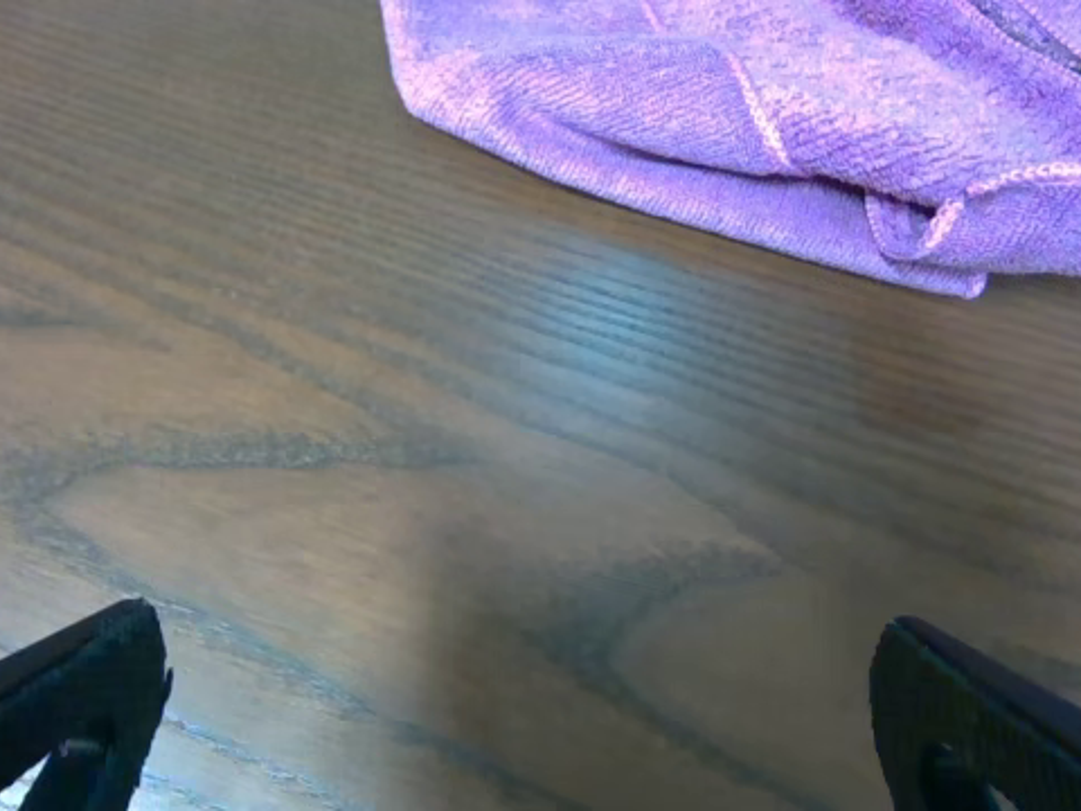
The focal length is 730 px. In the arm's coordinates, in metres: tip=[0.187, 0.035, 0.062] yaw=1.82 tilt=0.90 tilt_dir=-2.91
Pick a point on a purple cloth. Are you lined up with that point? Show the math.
Purple cloth: pixel (877, 136)
Where the gripper would land if lowered straight down: (502, 712)
Error right in the image: about 0.095 m
Error up in the image: about 0.137 m
Image right, in the arm's axes = (cos(yaw), sin(yaw)) = (cos(1.82), sin(1.82)) = (-0.247, 0.969)
Image up, in the arm's axes = (-sin(yaw), cos(yaw)) = (-0.969, -0.247)
Move = error right * image right + error up * image up = 0.095 * (-0.247, 0.969) + 0.137 * (-0.969, -0.247) = (-0.156, 0.058) m
New position = tip + move = (0.187, 0.035) + (-0.156, 0.058) = (0.031, 0.093) m
Length of the move = sqrt((-0.156)^2 + 0.058^2) = 0.166 m
Lined up (within 0.02 m)? 0.166 >= 0.02, so no
